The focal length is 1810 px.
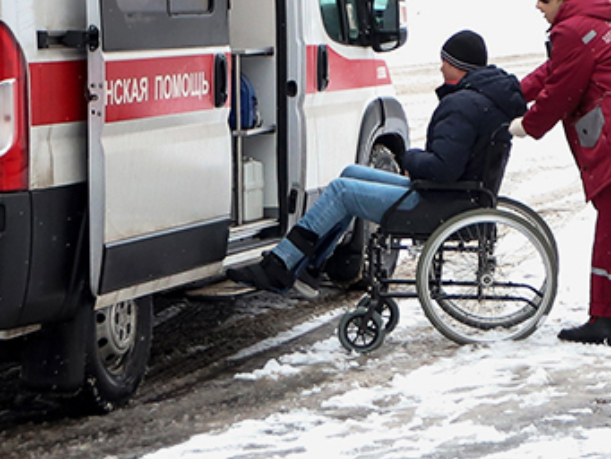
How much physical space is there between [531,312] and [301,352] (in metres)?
1.10

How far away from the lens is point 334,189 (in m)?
8.41

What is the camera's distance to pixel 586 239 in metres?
11.2

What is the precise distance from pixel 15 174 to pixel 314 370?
219cm

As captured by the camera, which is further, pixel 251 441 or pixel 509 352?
pixel 509 352

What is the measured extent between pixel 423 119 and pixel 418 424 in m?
11.0

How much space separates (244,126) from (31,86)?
7.94 ft

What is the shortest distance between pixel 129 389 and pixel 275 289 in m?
1.23

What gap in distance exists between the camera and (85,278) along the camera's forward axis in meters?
6.64

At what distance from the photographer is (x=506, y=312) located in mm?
8648

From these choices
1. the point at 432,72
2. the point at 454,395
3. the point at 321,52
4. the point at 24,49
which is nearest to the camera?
the point at 24,49

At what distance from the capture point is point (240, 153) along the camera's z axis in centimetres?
841

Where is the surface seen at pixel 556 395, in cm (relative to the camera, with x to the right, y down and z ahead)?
(100, 66, 739)

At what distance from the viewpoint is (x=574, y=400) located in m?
7.28

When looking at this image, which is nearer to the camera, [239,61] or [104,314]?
[104,314]

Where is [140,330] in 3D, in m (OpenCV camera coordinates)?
(-0.67, 0.41, 7.31)

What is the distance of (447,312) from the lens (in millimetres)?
8542

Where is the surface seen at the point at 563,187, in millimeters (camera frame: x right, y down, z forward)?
(1899, -314, 13530)

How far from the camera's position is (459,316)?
28.0 ft

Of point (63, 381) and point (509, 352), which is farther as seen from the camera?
point (509, 352)

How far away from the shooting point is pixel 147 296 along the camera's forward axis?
7349 mm

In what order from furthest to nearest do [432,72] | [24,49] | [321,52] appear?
[432,72] > [321,52] > [24,49]

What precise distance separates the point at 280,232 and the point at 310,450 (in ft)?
7.38
